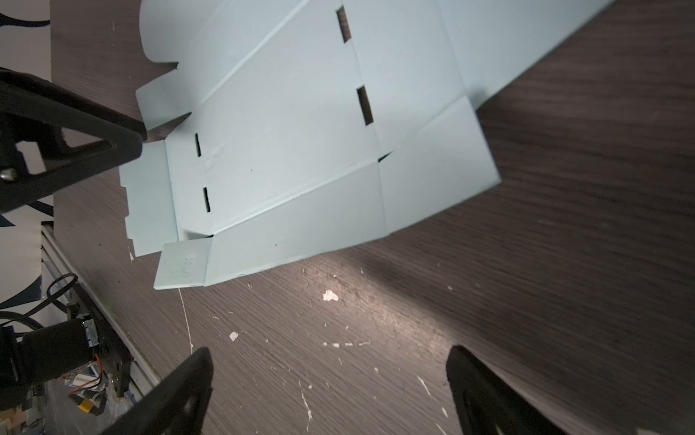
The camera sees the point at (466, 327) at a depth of 11.2 cm.
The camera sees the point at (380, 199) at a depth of 11.6 cm.
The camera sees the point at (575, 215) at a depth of 9.1 cm.
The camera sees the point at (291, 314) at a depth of 16.7 cm.
